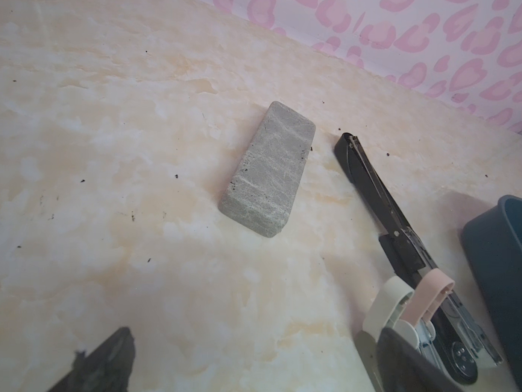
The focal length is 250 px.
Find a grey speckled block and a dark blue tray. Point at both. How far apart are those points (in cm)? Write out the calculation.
Grey speckled block: at (258, 199), depth ≈ 23.7 cm
Dark blue tray: at (506, 241), depth ≈ 30.0 cm
Difference across the image ≈ 30.1 cm
Depth difference = 30.0 − 23.7 = 6.3 cm
Total distance = √(difference across the image² + depth difference²) = √(30.1² + 6.3²) = 30.8 cm
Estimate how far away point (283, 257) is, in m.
0.255
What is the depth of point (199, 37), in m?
0.401
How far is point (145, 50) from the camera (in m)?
0.342
